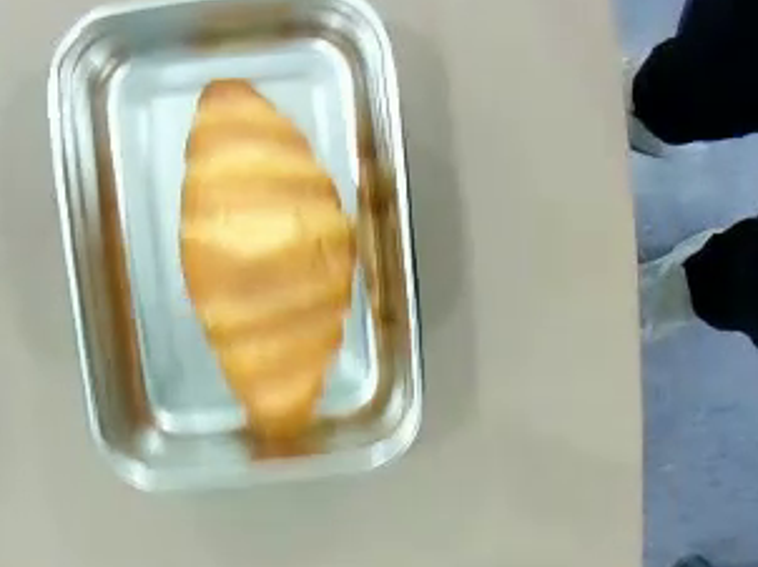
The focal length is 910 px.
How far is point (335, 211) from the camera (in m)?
0.345
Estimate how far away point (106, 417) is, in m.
0.350
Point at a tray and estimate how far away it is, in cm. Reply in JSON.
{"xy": [131, 68], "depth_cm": 36.8}
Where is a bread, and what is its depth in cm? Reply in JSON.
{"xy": [264, 232], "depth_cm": 33.4}
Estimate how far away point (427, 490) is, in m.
0.402
